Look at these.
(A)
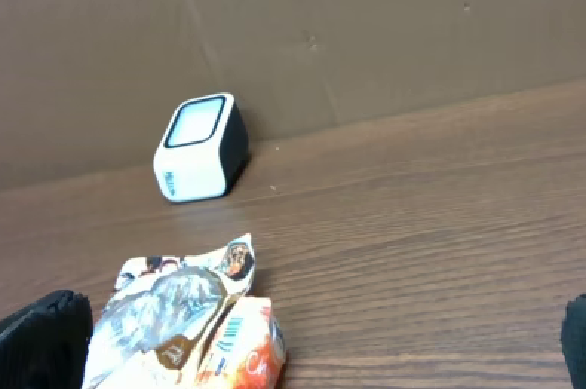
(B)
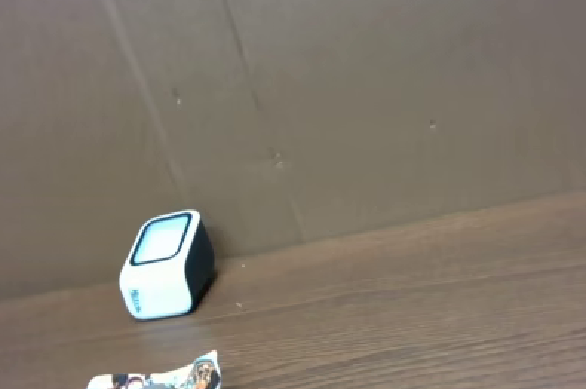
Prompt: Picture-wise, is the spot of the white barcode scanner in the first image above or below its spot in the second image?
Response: Above.

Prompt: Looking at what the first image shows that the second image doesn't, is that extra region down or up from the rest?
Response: Down.

